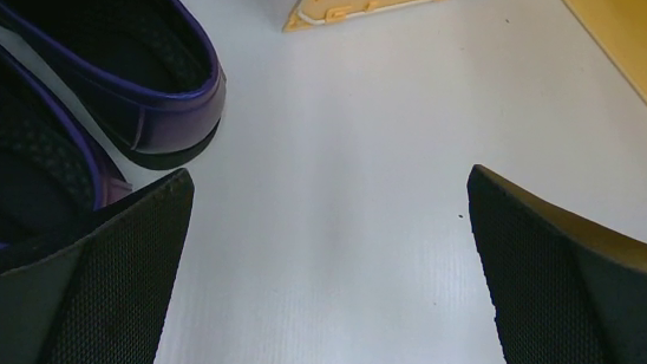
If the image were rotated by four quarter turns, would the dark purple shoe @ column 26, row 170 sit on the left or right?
Left
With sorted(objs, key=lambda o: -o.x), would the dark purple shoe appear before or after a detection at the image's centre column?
After
